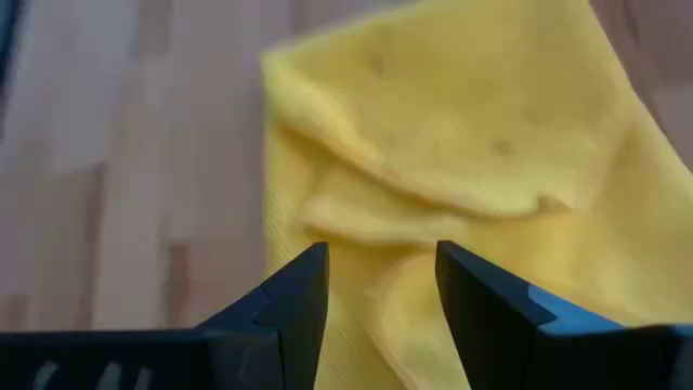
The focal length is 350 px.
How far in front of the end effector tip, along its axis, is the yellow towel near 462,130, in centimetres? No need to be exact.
6 cm forward.
